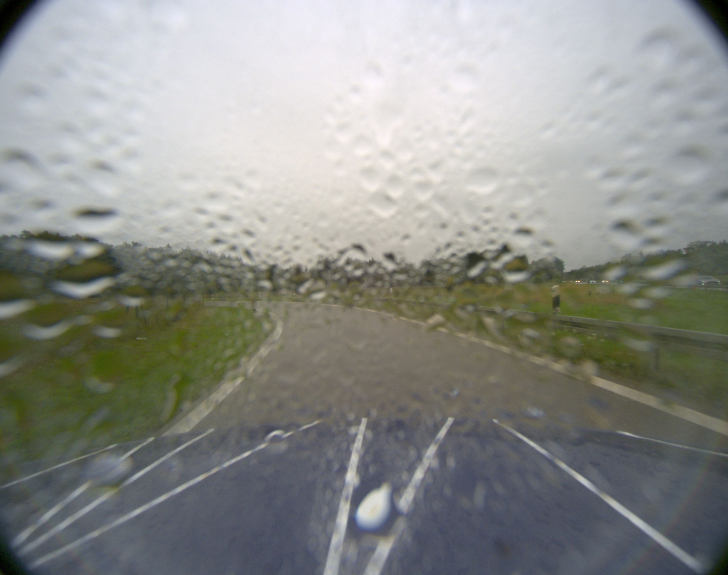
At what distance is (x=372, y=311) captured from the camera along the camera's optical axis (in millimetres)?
15485

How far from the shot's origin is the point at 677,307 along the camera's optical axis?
10575 mm

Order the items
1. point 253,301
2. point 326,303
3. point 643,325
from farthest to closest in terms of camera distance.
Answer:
point 253,301 → point 326,303 → point 643,325

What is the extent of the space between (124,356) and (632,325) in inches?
529

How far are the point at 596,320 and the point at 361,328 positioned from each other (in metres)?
7.93

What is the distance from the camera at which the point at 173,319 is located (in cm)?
1058

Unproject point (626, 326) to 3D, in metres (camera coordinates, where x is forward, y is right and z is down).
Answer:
(7.19, 7.35, 1.02)

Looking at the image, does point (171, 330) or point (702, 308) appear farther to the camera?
point (702, 308)

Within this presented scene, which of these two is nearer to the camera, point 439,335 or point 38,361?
point 38,361

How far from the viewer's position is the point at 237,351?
7335 millimetres

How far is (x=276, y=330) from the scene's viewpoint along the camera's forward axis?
36.1ft

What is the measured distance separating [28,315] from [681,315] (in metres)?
54.8

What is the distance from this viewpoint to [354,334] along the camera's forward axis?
882 cm

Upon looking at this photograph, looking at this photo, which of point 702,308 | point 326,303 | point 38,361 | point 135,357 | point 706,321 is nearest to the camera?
point 38,361

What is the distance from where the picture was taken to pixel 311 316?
49.3 ft

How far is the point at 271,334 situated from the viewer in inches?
405

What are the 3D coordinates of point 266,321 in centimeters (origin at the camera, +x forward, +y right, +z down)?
(1404, -545, 171)

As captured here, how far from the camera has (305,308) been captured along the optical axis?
2127 centimetres

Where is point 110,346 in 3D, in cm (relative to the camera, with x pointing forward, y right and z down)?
(639, -637, 140)

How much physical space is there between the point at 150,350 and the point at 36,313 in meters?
40.5

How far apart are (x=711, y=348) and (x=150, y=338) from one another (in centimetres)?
1350

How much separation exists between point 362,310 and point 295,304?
12.0 metres

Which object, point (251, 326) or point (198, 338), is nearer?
point (198, 338)
